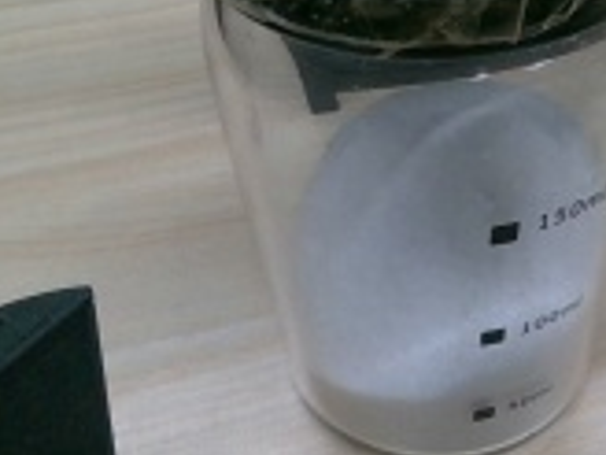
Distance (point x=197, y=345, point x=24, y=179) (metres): 0.086
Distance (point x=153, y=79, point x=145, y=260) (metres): 0.084
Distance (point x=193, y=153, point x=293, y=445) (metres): 0.106
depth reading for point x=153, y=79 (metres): 0.278
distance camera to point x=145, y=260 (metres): 0.218
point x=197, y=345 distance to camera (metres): 0.197
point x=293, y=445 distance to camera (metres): 0.175
